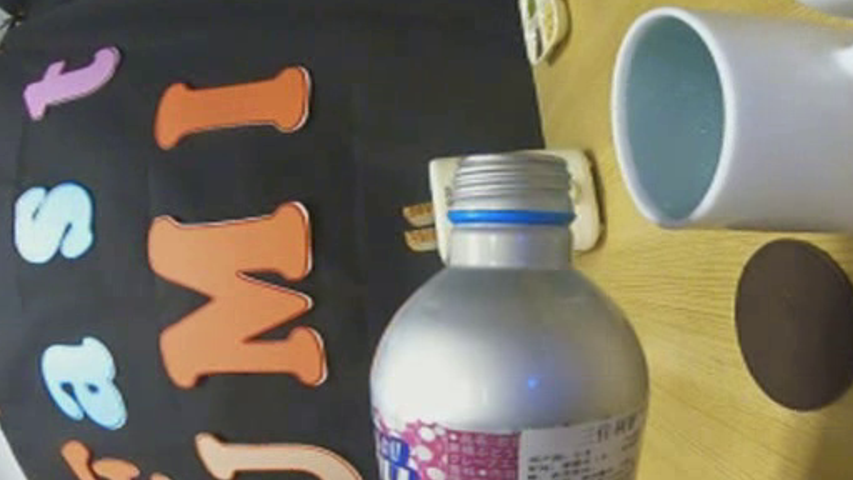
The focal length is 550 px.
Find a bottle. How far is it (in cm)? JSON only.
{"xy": [508, 364], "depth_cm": 10.3}
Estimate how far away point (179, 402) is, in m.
0.920
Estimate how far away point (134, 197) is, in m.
0.834
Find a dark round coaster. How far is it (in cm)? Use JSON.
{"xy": [797, 302], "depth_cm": 23.0}
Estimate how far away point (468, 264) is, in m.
0.117
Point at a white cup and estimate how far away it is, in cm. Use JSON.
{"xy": [797, 127], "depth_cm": 11.2}
